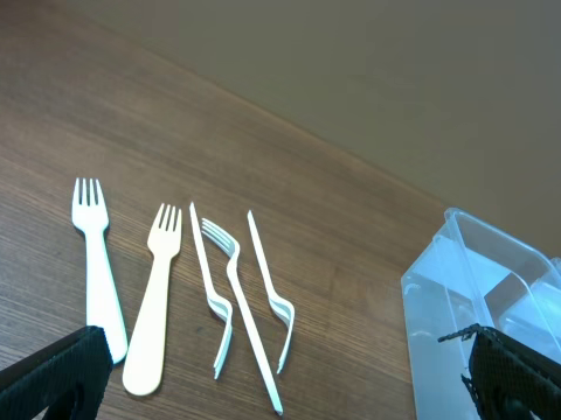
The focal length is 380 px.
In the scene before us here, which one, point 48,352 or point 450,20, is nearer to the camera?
point 48,352

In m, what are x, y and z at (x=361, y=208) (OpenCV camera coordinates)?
(0.109, -0.002, 0.507)

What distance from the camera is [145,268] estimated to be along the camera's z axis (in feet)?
0.959

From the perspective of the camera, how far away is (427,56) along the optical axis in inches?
20.22

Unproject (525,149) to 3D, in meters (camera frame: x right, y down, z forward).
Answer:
(0.371, -0.091, 0.560)

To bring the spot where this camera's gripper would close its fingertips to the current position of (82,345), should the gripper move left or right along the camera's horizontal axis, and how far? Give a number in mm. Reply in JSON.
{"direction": "left", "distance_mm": 46}

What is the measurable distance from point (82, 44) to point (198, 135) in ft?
0.697

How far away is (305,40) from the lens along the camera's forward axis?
53.2cm

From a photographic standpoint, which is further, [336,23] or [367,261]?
[336,23]

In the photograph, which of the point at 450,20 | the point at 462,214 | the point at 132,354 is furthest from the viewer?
the point at 450,20

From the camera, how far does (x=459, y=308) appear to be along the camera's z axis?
29.7cm

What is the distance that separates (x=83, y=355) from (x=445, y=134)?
0.587 metres

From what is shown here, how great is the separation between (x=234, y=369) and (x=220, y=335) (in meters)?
0.027

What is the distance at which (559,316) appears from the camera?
36.3cm

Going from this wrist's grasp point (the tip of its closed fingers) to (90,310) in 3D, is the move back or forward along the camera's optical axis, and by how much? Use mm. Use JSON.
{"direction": "forward", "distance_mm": 150}

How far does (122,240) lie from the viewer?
301 mm

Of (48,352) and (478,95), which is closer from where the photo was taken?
(48,352)

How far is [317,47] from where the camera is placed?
53.4 centimetres

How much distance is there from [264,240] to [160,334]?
0.145 meters

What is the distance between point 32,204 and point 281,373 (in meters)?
0.226

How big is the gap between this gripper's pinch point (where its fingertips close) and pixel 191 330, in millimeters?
194

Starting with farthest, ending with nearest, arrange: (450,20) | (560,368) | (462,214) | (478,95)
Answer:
1. (478,95)
2. (450,20)
3. (462,214)
4. (560,368)

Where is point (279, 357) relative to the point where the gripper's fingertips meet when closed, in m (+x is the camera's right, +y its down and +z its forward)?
(-0.002, 0.077, 0.189)

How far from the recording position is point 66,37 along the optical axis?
50.2 centimetres

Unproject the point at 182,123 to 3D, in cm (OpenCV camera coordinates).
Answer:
(-12.0, -10.7, 47.1)

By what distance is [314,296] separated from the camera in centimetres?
34.6
